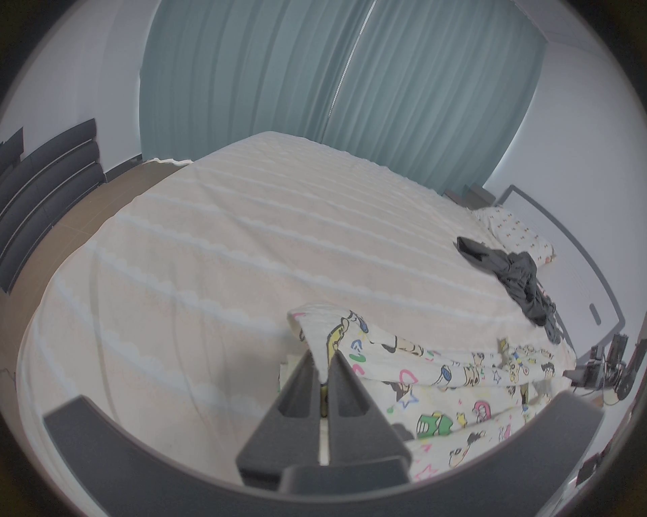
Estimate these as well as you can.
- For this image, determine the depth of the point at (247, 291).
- Depth: 18.3 cm.
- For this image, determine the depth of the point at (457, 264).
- Depth: 40.0 cm.
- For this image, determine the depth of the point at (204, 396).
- Depth: 10.0 cm.
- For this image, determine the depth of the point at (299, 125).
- Depth: 108.2 cm.
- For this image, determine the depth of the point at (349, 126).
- Depth: 107.7 cm.
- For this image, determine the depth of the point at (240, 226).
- Depth: 25.2 cm.
